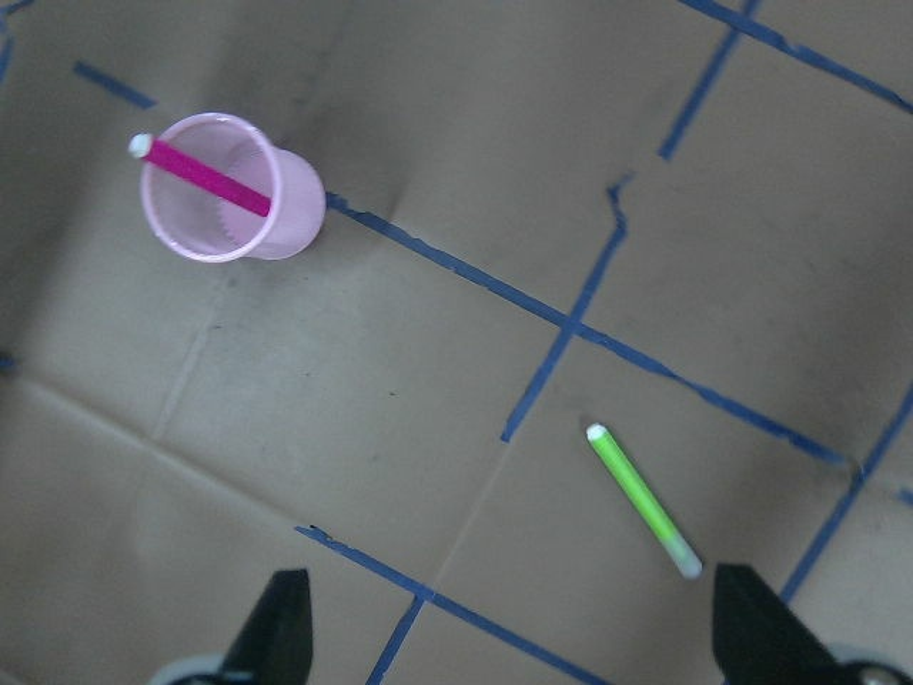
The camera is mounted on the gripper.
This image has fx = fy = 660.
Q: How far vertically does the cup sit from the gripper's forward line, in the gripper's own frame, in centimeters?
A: up 12.7 centimeters
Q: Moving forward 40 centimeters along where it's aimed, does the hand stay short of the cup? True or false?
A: false
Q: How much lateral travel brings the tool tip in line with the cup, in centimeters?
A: left 12.6 centimeters
